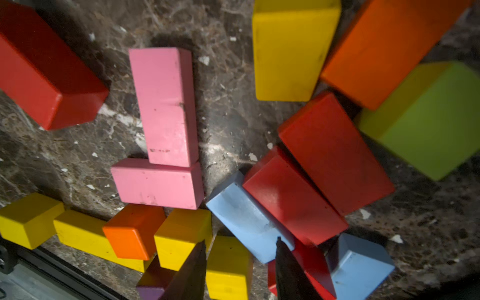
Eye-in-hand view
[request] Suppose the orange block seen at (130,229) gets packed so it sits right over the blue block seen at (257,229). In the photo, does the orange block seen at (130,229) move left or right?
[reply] Right
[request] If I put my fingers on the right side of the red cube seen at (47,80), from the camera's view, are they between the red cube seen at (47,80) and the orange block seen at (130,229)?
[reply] Yes
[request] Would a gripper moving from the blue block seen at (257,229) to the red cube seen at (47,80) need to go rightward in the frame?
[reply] No
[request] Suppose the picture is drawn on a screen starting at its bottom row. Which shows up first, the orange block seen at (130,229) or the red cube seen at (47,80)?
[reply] The orange block
